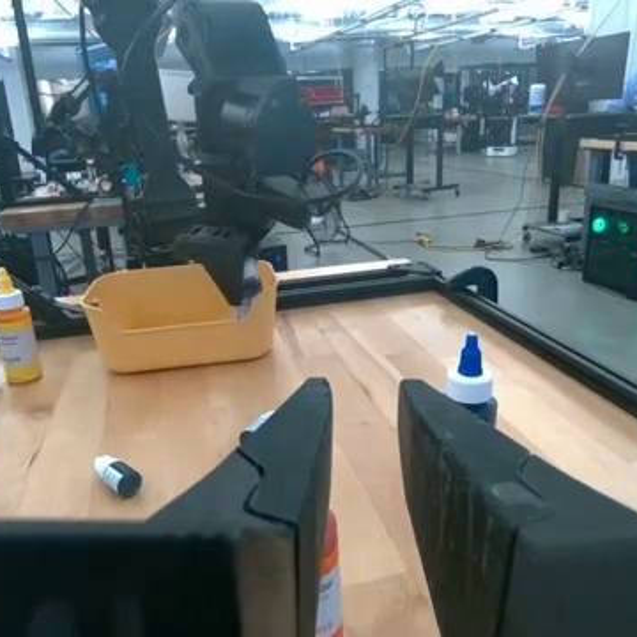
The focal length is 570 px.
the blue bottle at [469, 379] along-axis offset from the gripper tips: 8.5 in
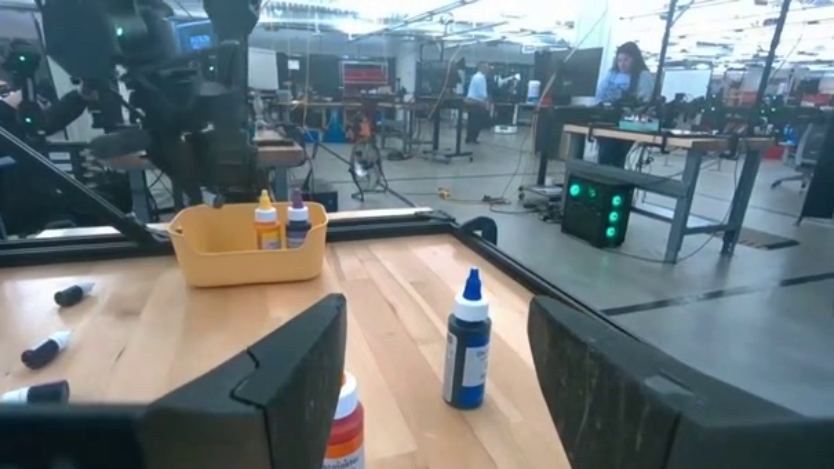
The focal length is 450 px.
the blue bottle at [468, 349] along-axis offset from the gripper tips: 8.2 in
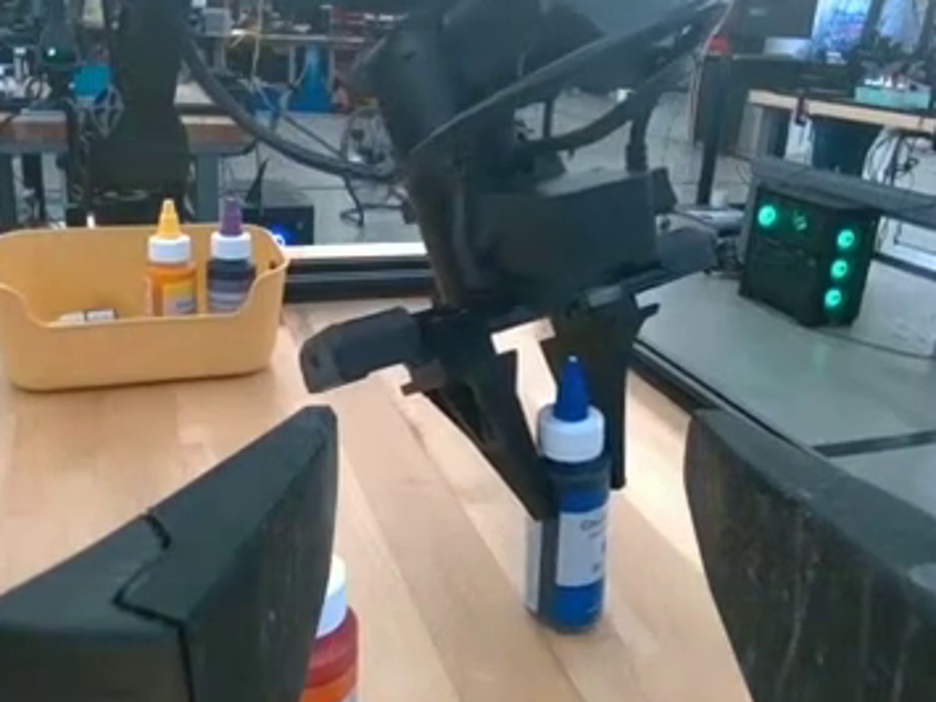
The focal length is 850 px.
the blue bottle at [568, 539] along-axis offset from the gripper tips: 8.1 in
